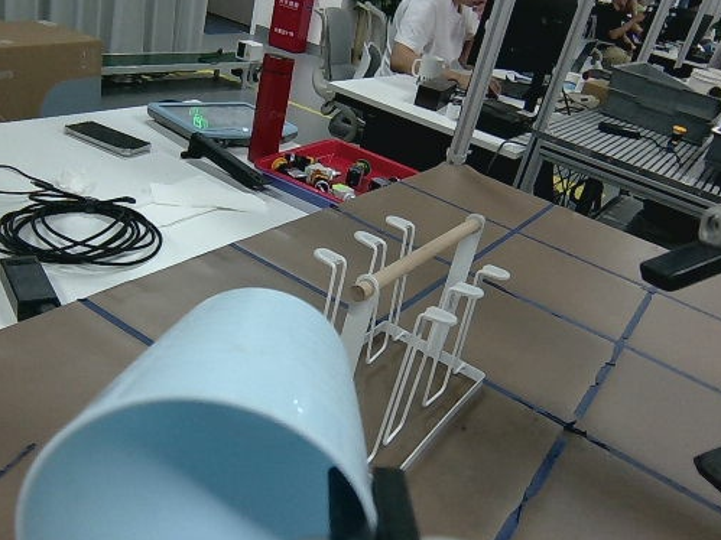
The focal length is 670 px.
Query: Say how far the surface at (194, 451) is from the surface at (632, 111). Round it.
Result: 241 centimetres
Query: Between the surface at (255, 494) and the surface at (195, 124), what's the distance? Round it.
Result: 134 centimetres
Query: So how far is the surface at (155, 237) from the surface at (442, 244)? Round it.
Result: 55 centimetres
Query: What's the range from the camera to the surface at (632, 111)? Round it.
Result: 232 centimetres
Query: How far does the surface at (195, 124) lie from the point of view of this shot? Round it.
Result: 143 centimetres
Query: Which sits further from the lens, the surface at (155, 237) or the surface at (194, 451)?
Result: the surface at (155, 237)
